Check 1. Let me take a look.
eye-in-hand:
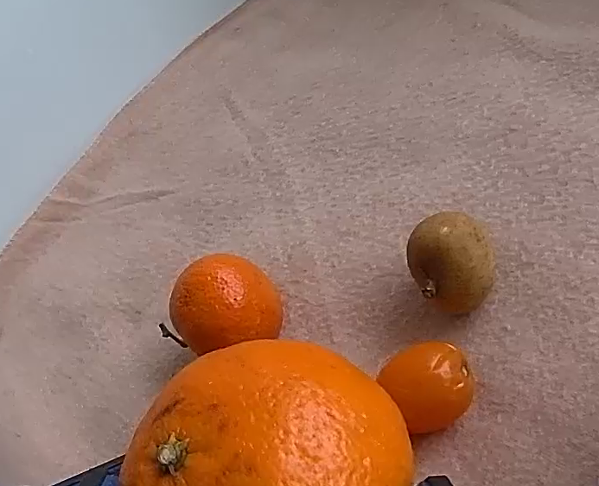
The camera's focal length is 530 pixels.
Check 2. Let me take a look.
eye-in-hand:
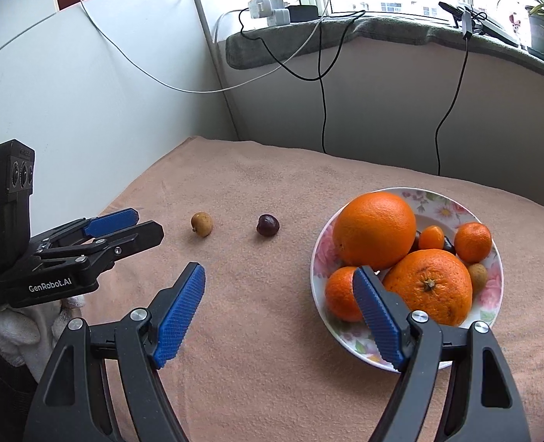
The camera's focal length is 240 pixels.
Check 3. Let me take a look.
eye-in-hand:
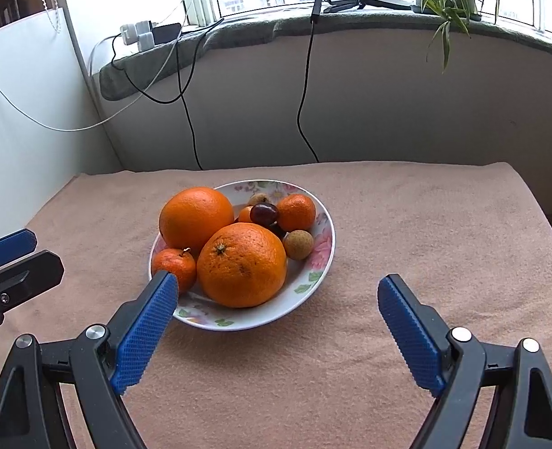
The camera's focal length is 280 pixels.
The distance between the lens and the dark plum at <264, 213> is 23.8cm.
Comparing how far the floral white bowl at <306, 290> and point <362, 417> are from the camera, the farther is the floral white bowl at <306, 290>.
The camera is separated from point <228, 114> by 48.6cm.
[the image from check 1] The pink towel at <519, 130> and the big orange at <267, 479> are 15.6cm apart.
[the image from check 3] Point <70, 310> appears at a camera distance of 25.2cm.
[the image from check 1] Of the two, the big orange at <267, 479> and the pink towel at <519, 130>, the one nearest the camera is the big orange.
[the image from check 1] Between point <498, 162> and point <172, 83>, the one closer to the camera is point <498, 162>.
